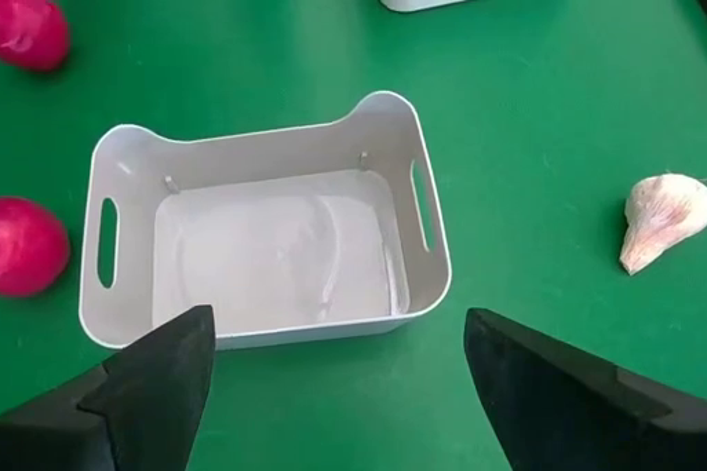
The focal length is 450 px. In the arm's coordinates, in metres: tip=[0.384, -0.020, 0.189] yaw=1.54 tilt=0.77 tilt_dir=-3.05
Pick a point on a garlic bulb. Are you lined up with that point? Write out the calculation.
Garlic bulb: pixel (671, 201)
Going straight down, the gripper lands at: (352, 398)
Offset right in the image ≈ 0.200 m
Offset up in the image ≈ 0.110 m
Image right, in the arm's axes = (cos(yaw), sin(yaw)) = (cos(1.54), sin(1.54)) = (0.031, 1.000)
Image up, in the arm's axes = (-sin(yaw), cos(yaw)) = (-1.000, 0.031)
Move = offset right * image right + offset up * image up = 0.200 * (0.031, 1.000) + 0.110 * (-1.000, 0.031) = (-0.104, 0.203) m
Target = tip + move = (0.384, -0.020) + (-0.104, 0.203) = (0.280, 0.183) m
Distance to move = sqrt((-0.104)^2 + 0.203^2) = 0.228 m
Lined up (within 0.02 m)? 0.228 >= 0.02, so no
